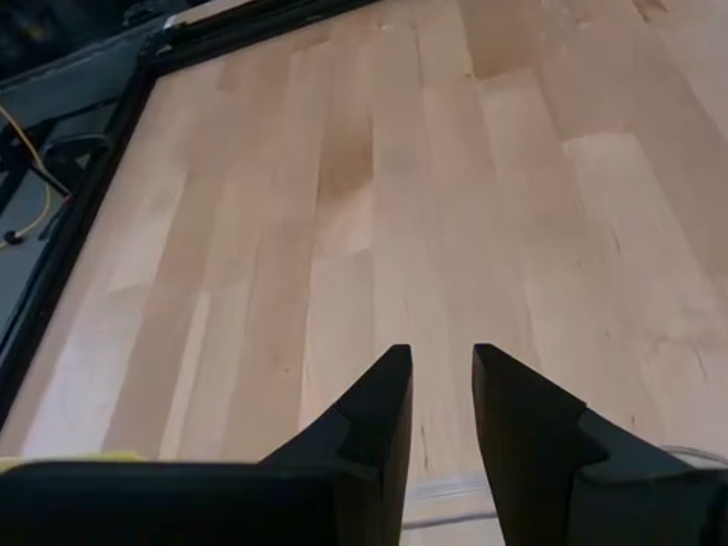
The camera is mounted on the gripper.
Does the gap between the lens and pixel (307, 348) exceed 20 centimetres?
Answer: yes
Does the gap between the lens and pixel (299, 372) exceed 13 centimetres?
Answer: yes
Does the gap between the lens and pixel (32, 184) exceed 600 centimetres?
Answer: no
Does the gap between the lens and pixel (108, 69) exceed 500 centimetres?
Answer: no
Does the gap between the lens and pixel (555, 513) exceed 14 centimetres?
Answer: no
